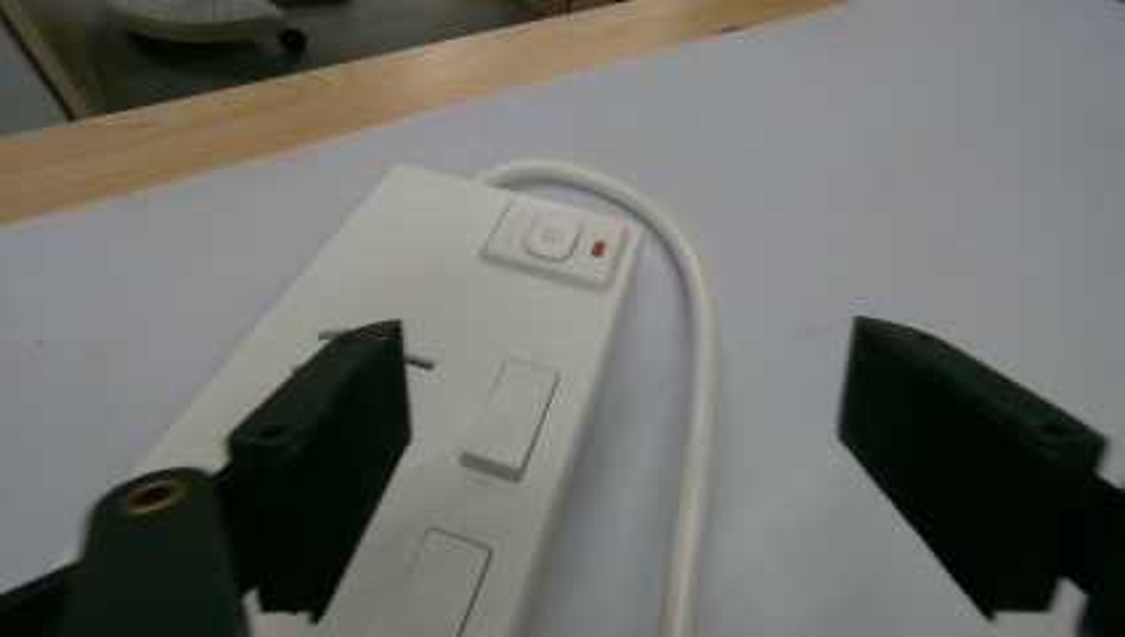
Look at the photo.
<question>How wide should I open the fingers to get around the switch located at column 505, row 428? [m] Tell me briefly.</question>
<answer>0.013 m wide.</answer>
<question>Which is closer: the power strip located at column 502, row 269, the switch located at column 505, row 428? Answer in a sentence.</question>
<answer>The switch is the nearer one.</answer>
